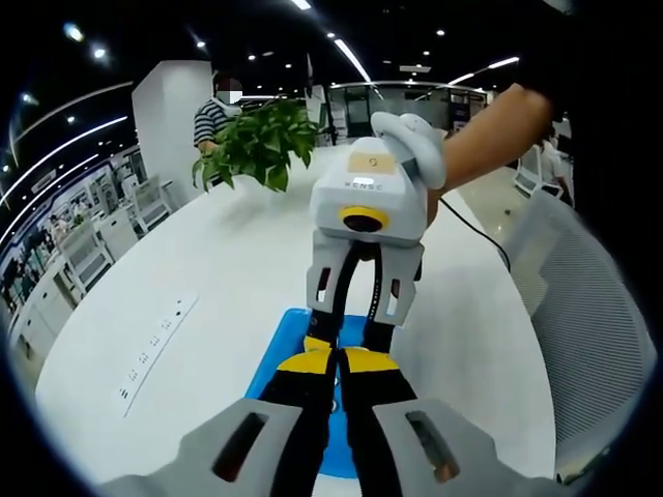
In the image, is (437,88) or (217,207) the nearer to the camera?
(217,207)

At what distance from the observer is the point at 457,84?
3.876 metres

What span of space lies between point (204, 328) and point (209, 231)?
389 mm

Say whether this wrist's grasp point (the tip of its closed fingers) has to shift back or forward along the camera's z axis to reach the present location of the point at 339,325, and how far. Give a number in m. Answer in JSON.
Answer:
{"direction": "forward", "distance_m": 0.046}

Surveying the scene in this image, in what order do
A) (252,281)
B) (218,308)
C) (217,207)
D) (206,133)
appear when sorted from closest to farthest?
(218,308) < (252,281) < (217,207) < (206,133)

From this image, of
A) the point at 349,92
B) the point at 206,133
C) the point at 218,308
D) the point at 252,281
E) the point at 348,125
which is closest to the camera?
the point at 218,308

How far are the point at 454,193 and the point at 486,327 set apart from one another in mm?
515

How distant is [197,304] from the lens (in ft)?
1.102

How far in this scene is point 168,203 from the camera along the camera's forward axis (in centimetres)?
213.8

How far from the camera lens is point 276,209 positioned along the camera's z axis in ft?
2.116

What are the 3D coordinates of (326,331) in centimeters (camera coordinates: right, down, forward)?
(-0.7, 6.2, 15.8)

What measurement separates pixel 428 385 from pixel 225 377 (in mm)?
248

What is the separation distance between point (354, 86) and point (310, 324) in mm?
6515

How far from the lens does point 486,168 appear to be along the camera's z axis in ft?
0.627

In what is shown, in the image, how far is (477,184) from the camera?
9.321ft

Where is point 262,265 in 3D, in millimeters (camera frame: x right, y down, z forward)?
(-146, 31, 417)

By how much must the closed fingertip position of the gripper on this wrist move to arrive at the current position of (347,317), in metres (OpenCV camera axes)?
(0.009, 0.016, 0.119)

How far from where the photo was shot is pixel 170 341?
0.868 ft

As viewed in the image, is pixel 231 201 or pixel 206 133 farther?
pixel 206 133

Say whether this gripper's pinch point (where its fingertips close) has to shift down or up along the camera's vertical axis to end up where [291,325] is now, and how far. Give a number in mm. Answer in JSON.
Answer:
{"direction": "down", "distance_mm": 31}

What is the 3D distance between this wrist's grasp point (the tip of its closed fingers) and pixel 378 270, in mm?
70

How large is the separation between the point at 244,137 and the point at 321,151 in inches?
42.48

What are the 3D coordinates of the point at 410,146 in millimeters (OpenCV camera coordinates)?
(42, -58, 109)

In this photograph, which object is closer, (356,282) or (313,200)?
(313,200)

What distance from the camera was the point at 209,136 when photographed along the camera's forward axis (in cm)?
106.0

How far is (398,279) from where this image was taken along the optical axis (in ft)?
0.511

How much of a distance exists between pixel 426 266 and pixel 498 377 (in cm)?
22.8
